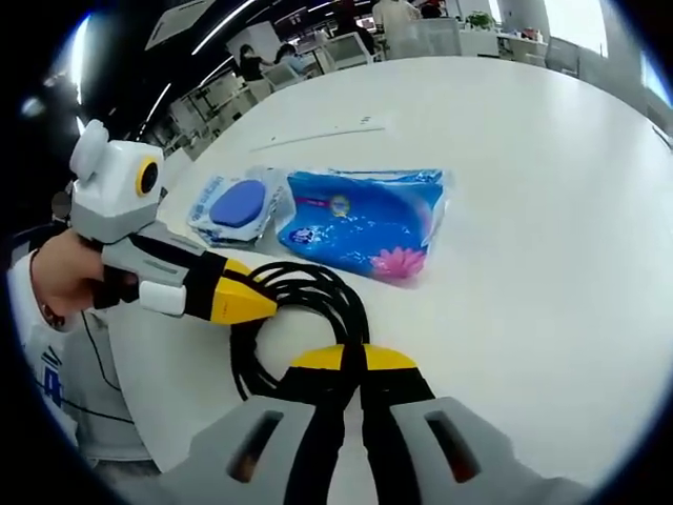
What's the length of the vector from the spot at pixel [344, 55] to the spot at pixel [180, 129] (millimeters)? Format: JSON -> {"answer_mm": 4278}
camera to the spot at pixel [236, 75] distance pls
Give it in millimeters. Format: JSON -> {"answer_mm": 3546}
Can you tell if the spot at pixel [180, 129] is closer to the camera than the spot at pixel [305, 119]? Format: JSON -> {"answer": false}
